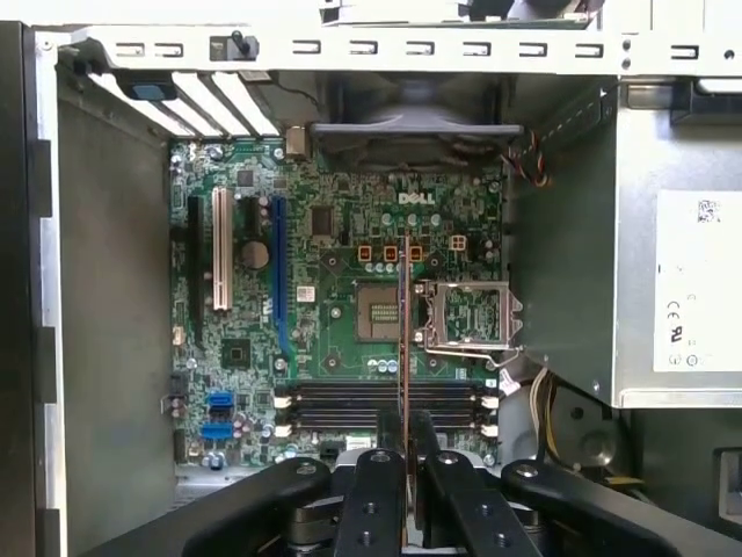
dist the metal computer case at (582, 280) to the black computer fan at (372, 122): 12.8 cm
